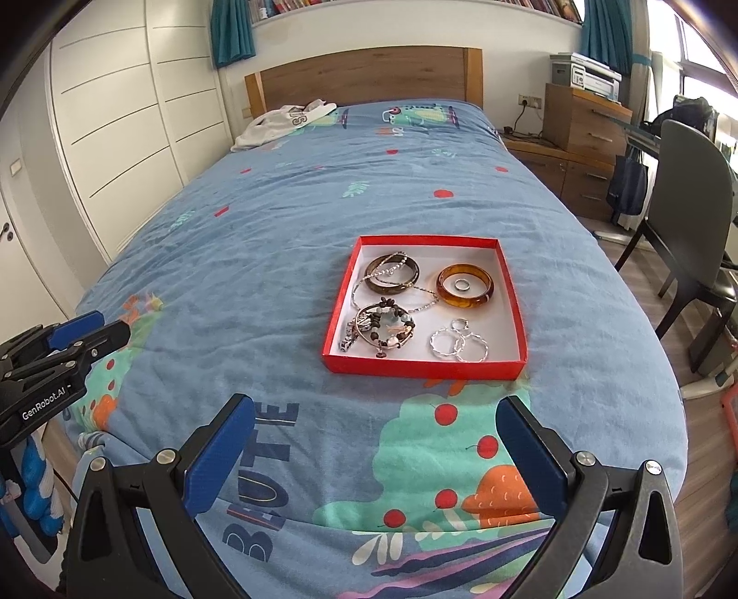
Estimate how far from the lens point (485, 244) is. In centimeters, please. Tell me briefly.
The estimated depth of point (485, 244) from the camera is 37.6 cm.
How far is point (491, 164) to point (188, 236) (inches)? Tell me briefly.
Taking depth into account, point (491, 164) and point (188, 236) are 34.3 in apart.
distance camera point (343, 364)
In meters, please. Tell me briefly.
Point (343, 364) has a depth from the camera of 0.287 m.
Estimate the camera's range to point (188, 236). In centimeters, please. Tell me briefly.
From the viewpoint of this photo, point (188, 236) is 56.1 cm away.
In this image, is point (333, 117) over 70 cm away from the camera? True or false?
True.
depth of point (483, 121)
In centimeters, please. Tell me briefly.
The camera is separated from point (483, 121) by 114.8 cm.
